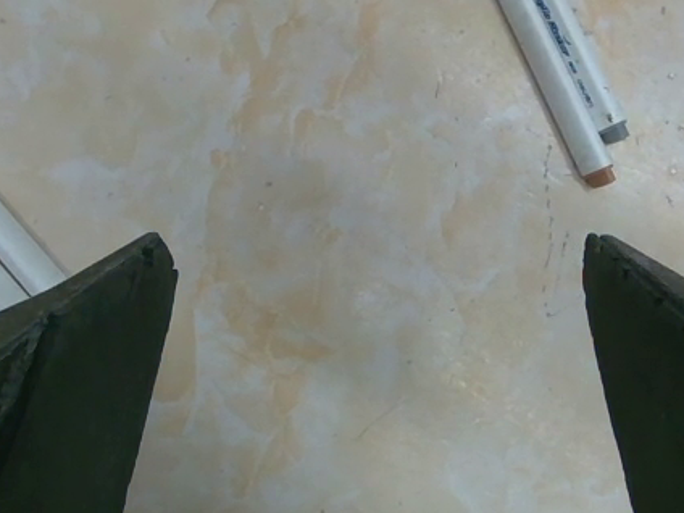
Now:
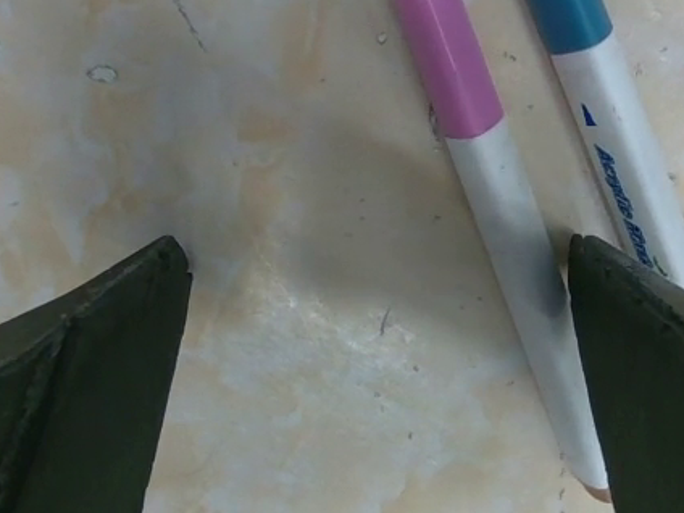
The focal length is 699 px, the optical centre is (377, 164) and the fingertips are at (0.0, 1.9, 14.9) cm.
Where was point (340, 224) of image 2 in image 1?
[412, 34]
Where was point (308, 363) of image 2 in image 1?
[395, 116]
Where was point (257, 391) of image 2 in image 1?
[365, 136]
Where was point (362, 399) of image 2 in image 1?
[426, 139]
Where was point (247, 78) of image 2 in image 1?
out of view
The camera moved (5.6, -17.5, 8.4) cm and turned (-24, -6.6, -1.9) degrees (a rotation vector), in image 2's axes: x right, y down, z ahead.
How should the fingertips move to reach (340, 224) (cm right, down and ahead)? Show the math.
Match in image 1: (412, 34)
Lens distortion: small
With the camera's turn undone = (412, 34) rotated by (24, 6.6, 1.9) degrees = (521, -319)
Parallax in y = -319 − 224 = -543 px
Pixels from centre = -319 − 164 = -483 px
Depth = (focal length × move down − pixels from centre × move ahead) ÷ parallax = (699 × (-17.5) − (-483) × 8.4) ÷ (-543) = (-12232.5 − (-4057.2)) ÷ (-543) = -8175.3 ÷ (-543) = 15.1 cm
Right of the camera = (x − centre x) × depth ÷ focal length = (340 − 377) × 15.1 ÷ 699 = -0.8 cm
Down from the camera = (y − centre y) × depth ÷ focal length = (224 − 164) × 15.1 ÷ 699 = 1.3 cm
Offset = (right, down, depth) − fingertips = (-0.8, 1.3, 15.1) − (0.0, 1.9, 14.9) = (-0.8, -0.6, 0.2) cm
If I closed now, would that point be between the fingertips? maybe
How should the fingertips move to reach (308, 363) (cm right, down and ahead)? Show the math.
Match in image 1: (395, 116)
Lens distortion: small
With the camera's turn undone = (395, 116) rotated by (24, 6.6, 1.9) degrees = (492, -207)
Parallax in y = -207 − 363 = -570 px
Pixels from centre = -207 − 164 = -371 px
Depth = (focal length × move down − pixels from centre × move ahead) ÷ parallax = (699 × (-17.5) − (-371) × 8.4) ÷ (-570) = (-12232.5 − (-3116.4)) ÷ (-570) = -9116.1 ÷ (-570) = 16.0 cm
Right of the camera = (x − centre x) × depth ÷ focal length = (308 − 377) × 16.0 ÷ 699 = -1.6 cm
Down from the camera = (y − centre y) × depth ÷ focal length = (363 − 164) × 16.0 ÷ 699 = 4.6 cm
Offset = (right, down, depth) − fingertips = (-1.6, 4.6, 16.0) − (0.0, 1.9, 14.9) = (-1.6, 2.7, 1.1) cm
If I closed now, would that point be between the fingertips? no
